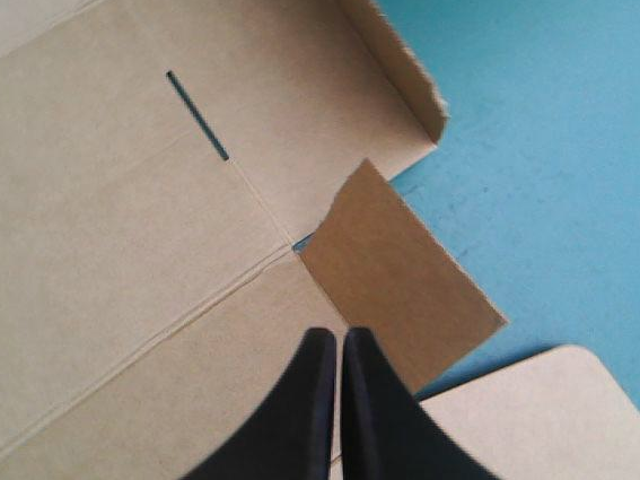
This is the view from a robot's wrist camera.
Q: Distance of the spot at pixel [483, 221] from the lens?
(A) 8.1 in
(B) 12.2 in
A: B
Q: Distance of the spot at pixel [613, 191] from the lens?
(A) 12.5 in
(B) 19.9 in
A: A
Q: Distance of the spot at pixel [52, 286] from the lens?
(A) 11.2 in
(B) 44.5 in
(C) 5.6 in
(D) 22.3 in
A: A
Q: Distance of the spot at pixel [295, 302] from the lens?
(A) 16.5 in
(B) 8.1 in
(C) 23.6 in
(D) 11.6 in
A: D
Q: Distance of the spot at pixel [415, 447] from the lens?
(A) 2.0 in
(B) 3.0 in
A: B
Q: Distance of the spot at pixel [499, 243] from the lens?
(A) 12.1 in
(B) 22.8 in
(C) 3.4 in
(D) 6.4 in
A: A
